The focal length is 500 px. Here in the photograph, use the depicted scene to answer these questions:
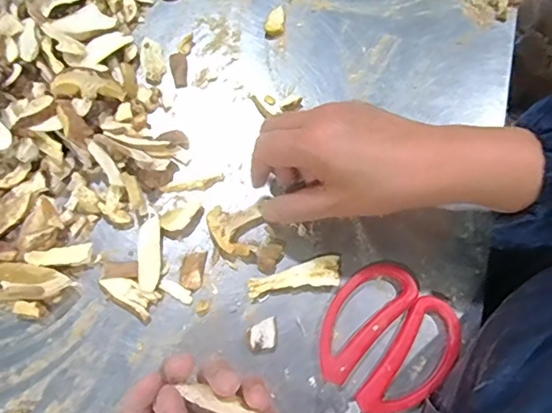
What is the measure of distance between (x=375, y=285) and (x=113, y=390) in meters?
0.20

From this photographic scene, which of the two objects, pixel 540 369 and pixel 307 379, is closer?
pixel 540 369

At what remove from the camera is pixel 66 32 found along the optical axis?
16.38 inches

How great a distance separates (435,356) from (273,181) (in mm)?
181

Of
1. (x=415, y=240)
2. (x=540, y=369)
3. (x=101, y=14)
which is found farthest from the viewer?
(x=101, y=14)

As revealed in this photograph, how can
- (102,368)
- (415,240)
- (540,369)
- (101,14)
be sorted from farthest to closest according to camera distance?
(101,14) → (415,240) → (102,368) → (540,369)

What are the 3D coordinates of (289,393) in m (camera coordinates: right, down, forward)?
(0.010, 0.133, 0.353)

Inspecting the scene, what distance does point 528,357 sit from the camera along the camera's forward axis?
26.0 cm

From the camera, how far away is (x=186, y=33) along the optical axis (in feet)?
1.50

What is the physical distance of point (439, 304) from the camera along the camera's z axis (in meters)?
0.37

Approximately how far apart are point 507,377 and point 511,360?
1.1 cm

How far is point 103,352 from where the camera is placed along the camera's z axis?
0.36 metres

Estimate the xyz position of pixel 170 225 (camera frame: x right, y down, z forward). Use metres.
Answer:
(-0.082, 0.015, 0.386)

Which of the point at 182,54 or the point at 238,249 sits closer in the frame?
the point at 238,249

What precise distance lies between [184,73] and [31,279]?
0.21 meters

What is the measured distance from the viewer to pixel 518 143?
31.3 cm

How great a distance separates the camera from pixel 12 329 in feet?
1.19

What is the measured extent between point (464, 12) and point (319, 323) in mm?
326

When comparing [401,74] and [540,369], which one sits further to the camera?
[401,74]

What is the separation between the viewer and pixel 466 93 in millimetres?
439

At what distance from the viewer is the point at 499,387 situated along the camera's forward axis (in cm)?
25.6

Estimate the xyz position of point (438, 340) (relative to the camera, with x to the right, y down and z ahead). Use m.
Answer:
(0.120, 0.100, 0.367)

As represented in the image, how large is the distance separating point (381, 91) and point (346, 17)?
0.09m
